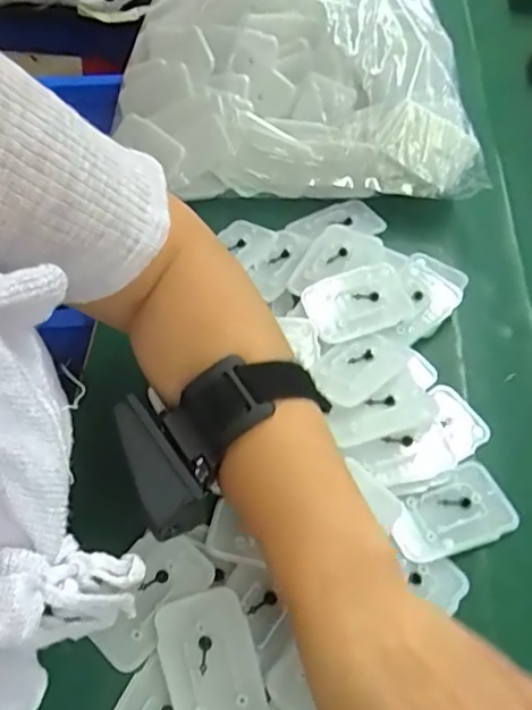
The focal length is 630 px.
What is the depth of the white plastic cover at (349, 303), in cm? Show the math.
Edge pixels: (308, 319), (405, 286)
Real size ≈ 6.9 cm
Apparent size = √((405 − 308)² + (319 − 286)²) = 102 px
Distance = focal length × real size / apparent size = 630 × 6.9 / 102 = 42.6 cm
